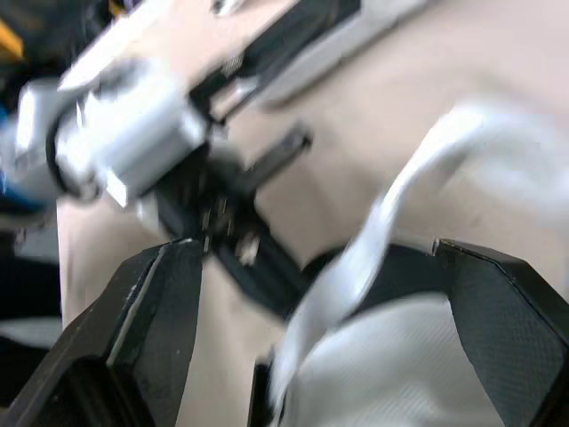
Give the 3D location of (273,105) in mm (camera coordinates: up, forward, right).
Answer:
(89, 286, -10)

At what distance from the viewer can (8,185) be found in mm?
203

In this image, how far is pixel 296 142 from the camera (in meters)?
0.16

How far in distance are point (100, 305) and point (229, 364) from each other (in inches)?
5.76

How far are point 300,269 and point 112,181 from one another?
8.3 centimetres

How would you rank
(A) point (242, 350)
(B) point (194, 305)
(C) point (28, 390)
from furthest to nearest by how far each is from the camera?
(A) point (242, 350)
(B) point (194, 305)
(C) point (28, 390)

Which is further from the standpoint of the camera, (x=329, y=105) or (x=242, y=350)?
(x=329, y=105)

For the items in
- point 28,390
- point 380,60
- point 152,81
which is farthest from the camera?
point 380,60

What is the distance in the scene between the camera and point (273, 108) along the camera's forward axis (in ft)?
0.93

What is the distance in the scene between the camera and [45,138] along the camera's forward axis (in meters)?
0.16

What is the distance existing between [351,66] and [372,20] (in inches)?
1.32

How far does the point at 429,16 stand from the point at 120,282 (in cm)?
28.7

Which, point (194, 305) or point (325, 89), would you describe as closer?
point (194, 305)

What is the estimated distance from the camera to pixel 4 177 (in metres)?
0.20

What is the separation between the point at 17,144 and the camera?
0.18 metres

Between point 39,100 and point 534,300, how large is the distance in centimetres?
20.4

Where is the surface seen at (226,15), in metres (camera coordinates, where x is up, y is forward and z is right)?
(0.236, 0.410, -0.070)

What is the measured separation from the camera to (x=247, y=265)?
15.4 centimetres

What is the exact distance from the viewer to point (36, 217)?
25.2 cm

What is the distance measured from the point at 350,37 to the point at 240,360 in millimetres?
232

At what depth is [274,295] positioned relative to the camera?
146 mm

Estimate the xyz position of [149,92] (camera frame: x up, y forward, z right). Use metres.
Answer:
(0.044, 0.124, -0.049)

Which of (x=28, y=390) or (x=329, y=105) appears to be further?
(x=329, y=105)
